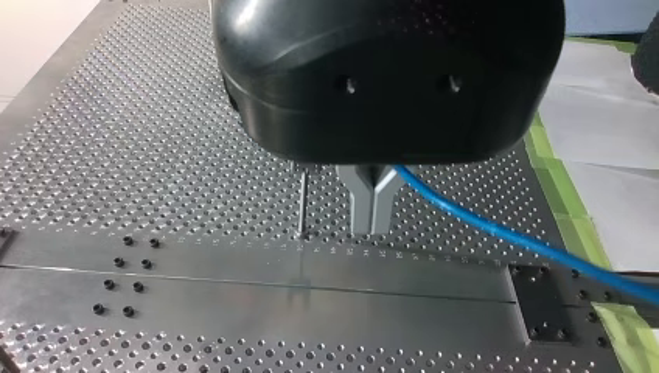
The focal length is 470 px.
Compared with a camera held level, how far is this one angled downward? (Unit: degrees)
~44 degrees
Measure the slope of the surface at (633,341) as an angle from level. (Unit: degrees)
~4 degrees
